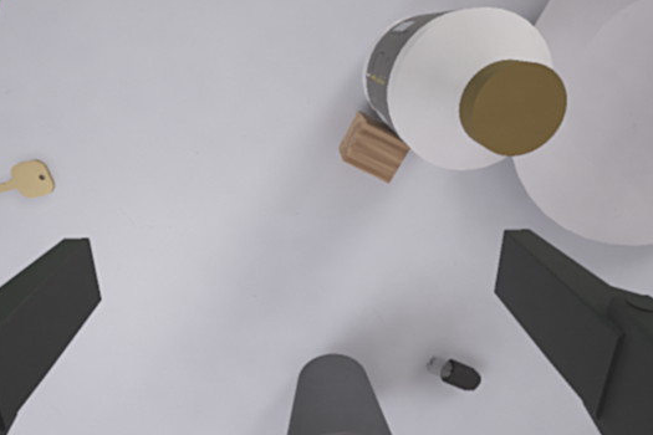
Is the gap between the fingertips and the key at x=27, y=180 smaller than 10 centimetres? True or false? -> False.
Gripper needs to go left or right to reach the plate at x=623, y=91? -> right
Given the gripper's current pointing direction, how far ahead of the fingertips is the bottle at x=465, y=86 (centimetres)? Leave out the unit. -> 6.2
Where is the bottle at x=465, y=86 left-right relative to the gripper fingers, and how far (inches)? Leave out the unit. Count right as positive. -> +2.3
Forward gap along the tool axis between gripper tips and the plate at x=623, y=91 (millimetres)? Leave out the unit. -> 179
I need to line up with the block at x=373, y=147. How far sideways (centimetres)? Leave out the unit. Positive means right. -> +4.4
